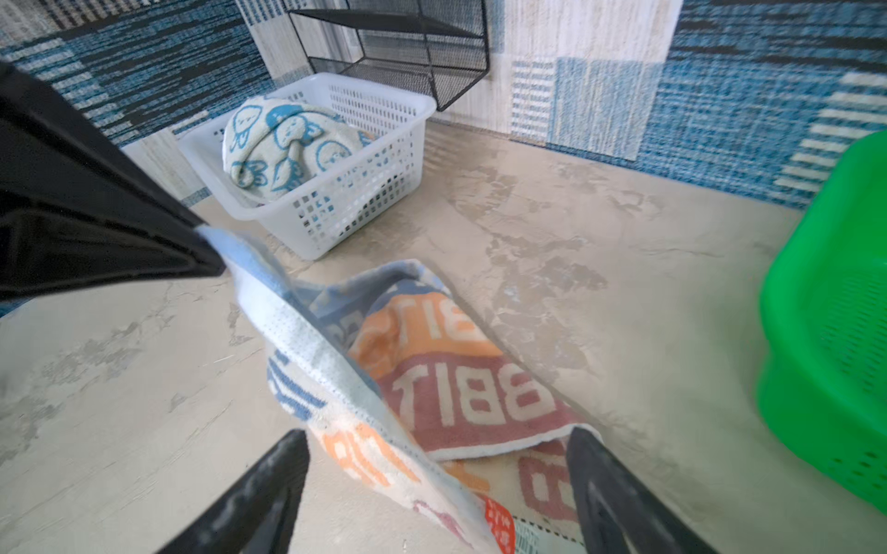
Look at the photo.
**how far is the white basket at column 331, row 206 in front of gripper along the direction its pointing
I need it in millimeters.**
around 292 mm

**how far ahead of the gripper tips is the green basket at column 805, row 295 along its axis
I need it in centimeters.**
around 7.8 cm

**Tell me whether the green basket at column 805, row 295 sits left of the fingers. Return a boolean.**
false

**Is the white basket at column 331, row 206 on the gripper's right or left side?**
left

